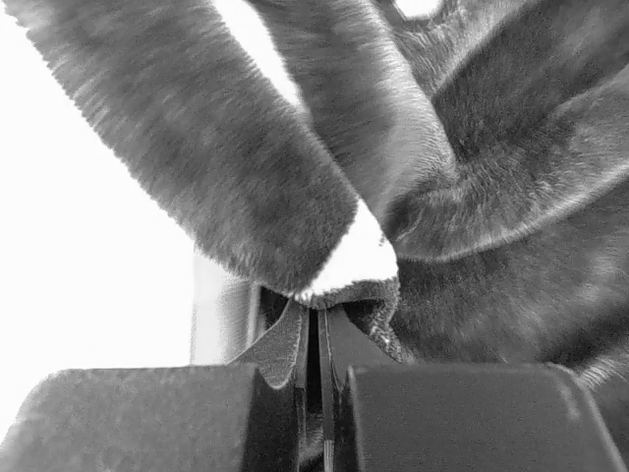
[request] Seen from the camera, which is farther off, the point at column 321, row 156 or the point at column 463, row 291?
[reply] point at column 463, row 291
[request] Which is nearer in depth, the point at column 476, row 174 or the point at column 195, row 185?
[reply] point at column 195, row 185
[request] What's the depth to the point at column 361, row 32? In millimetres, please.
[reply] 128
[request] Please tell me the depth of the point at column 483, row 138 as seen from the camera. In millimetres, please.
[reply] 158
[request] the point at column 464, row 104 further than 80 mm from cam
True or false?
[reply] true
